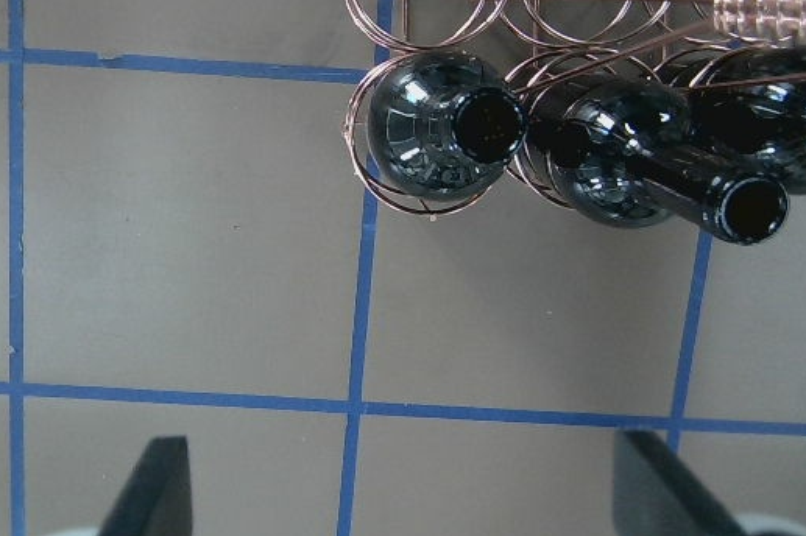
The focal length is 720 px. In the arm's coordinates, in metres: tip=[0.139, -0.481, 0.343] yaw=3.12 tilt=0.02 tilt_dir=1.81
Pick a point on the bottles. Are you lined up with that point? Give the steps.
Bottles: at (441, 130)
Where the gripper would land: (359, 211)
Error right in the image ≈ 0.024 m
Error up in the image ≈ 0.067 m
Image right, in the arm's axes = (cos(yaw), sin(yaw)) = (cos(3.12), sin(3.12)) = (-1.000, 0.022)
Image up, in the arm's axes = (-sin(yaw), cos(yaw)) = (-0.022, -1.000)
Move = error right × image right + error up × image up = 0.024 × (-1.000, 0.022) + 0.067 × (-0.022, -1.000) = (-0.025, -0.066) m
New position = tip + move = (0.139, -0.481) + (-0.025, -0.066) = (0.114, -0.547) m
Length of the move = √((-0.025)² + (-0.066)²) = 0.071 m
Lined up (within 0.02 m)? 0.071 ≥ 0.02, so no
